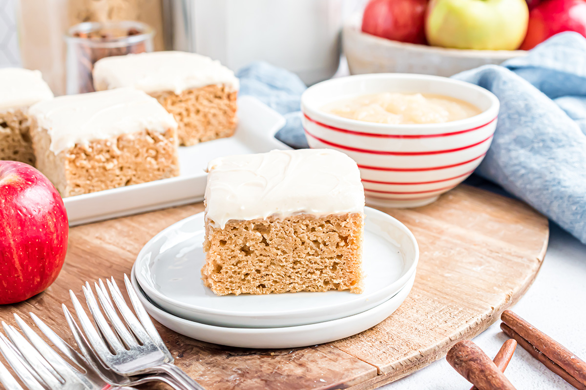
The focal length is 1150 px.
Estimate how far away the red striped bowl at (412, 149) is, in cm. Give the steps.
Edges: (302, 124), (496, 124)
Actual span ≈ 11.6 cm
Apparent span = 496 − 302 = 194 px
Distance from the camera = focal length × actual span / apparent span = 1150 × 11.6 / 194 = 68.8 cm
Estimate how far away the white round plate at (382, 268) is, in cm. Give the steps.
Edges: (134, 273), (416, 264)
Actual span ≈ 14.7 cm
Apparent span = √((416 − 134)² + (273 − 264)²) = 282 px
Distance from the camera = focal length × actual span / apparent span = 1150 × 14.7 / 282 = 59.9 cm
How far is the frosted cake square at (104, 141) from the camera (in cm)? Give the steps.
Edges: (34, 152), (177, 126)
Actual span ≈ 9.1 cm
Apparent span = √((177 − 34)² + (152 − 126)²) = 145 px
Distance from the camera = focal length × actual span / apparent span = 1150 × 9.1 / 145 = 72.2 cm
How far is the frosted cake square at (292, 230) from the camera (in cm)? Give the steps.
Edges: (204, 219), (364, 219)
Actual span ≈ 8.2 cm
Apparent span = 364 − 204 = 160 px
Distance from the camera = focal length × actual span / apparent span = 1150 × 8.2 / 160 = 58.9 cm
